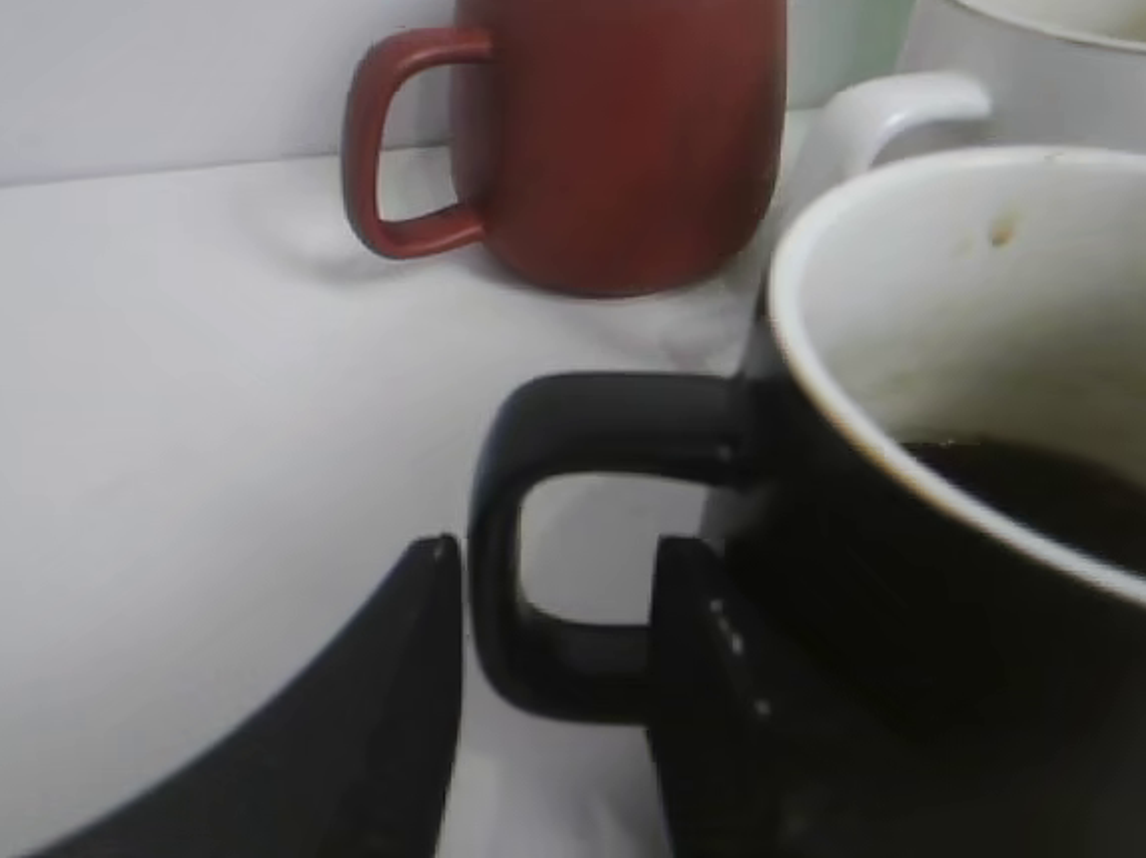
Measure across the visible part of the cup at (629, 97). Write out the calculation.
True span ~ 10.6 cm
Endpoints: (350, 97), (783, 97)
Span in pixels = 783 - 350 = 433 px
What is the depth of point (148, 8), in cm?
29.2
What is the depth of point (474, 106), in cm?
24.0
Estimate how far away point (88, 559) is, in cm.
18.5
